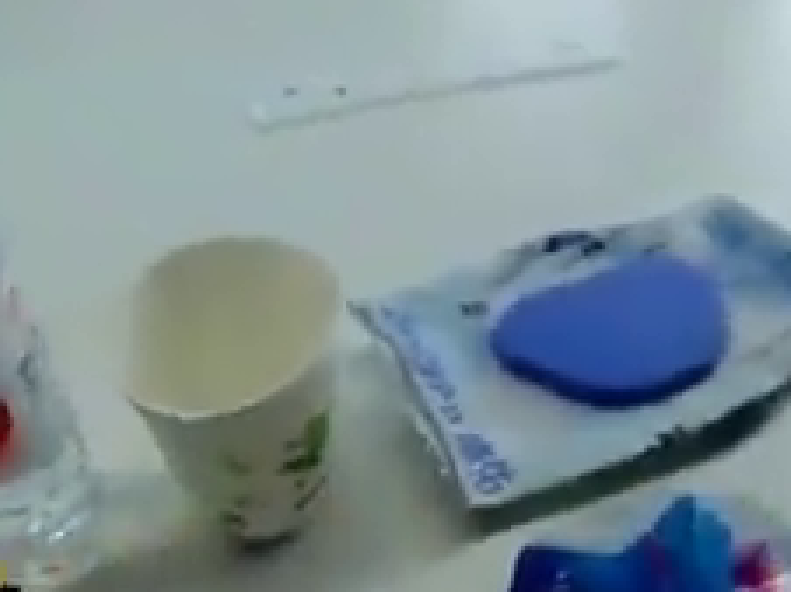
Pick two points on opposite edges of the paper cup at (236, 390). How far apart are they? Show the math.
True span ≈ 5.6 cm
Opposite edges: (129, 381), (331, 398)
Span in the image = sqrt((331 - 129)^2 + (398 - 381)^2) = 203 px
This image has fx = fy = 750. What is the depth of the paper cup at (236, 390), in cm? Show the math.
Distance = focal length * true span / span in the image = 750 * 5.6 / 203 = 20.7 cm
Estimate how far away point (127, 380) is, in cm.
18.3
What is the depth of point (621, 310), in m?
0.31
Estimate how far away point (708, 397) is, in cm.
26.9
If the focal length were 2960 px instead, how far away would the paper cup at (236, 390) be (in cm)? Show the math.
Distance = focal length * true span / span in the image = 2960 * 5.6 / 203 = 81.7 cm
